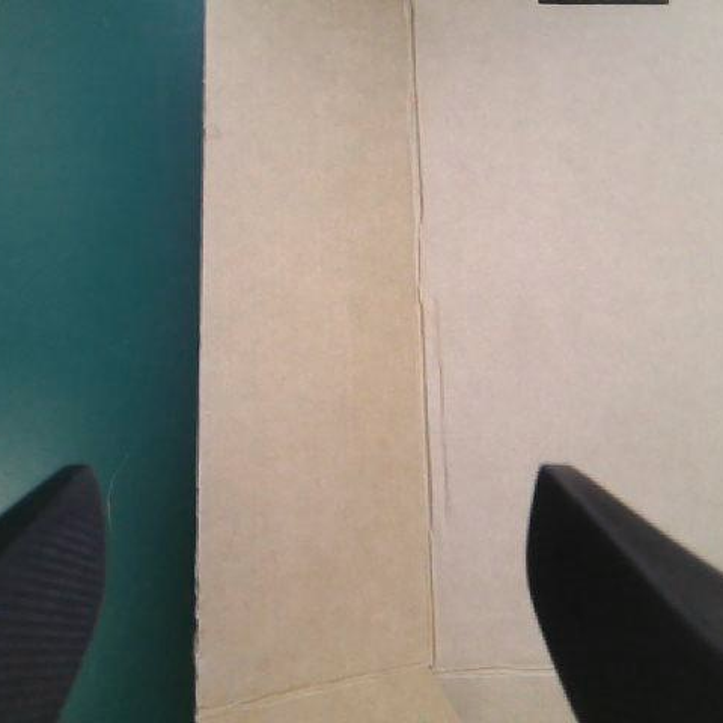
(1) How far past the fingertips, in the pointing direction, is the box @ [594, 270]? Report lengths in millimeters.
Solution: 207 mm or so.
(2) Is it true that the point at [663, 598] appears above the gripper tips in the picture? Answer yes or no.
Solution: No.
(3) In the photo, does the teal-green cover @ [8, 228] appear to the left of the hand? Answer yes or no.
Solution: yes
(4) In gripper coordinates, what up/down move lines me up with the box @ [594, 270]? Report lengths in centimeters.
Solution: Shift 2.0 cm down.
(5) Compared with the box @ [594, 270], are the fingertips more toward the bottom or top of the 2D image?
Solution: The fingertips are nearer the bottom of the 2D image than the box @ [594, 270].
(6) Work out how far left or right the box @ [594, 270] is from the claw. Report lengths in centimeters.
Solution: Close to 12.0 cm to the right.
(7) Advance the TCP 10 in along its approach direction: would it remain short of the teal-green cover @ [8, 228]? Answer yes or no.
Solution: no
